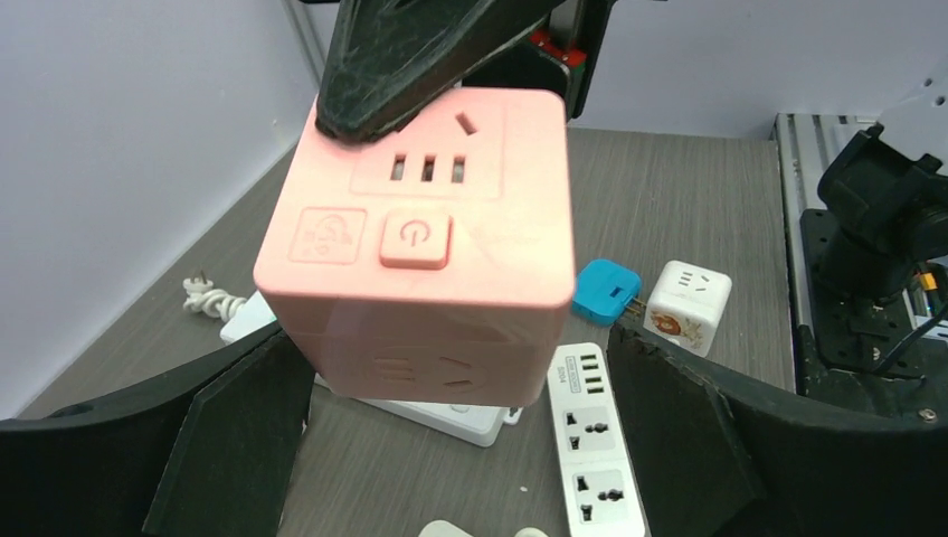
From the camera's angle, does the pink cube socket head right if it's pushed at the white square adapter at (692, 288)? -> yes
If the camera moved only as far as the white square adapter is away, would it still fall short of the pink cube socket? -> no
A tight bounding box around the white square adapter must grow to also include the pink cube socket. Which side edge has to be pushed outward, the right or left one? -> left
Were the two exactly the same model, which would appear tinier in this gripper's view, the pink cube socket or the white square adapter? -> the white square adapter
